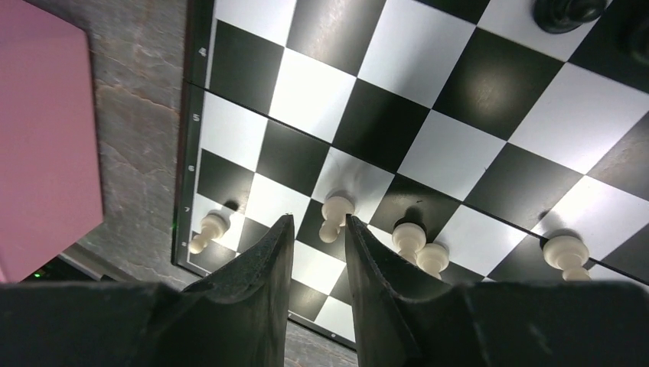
Suppose this photo were printed on window glass so it reads correctly from indoors. Seen from outdoors, is the white pawn at (213, 223) to the left or right of the cream-white pawn at (566, 254)?
=> right
To get the white pawn at (213, 223) sliding away from the cream-white pawn at (566, 254), which side of it do I hit, left or right, camera view?
=> right
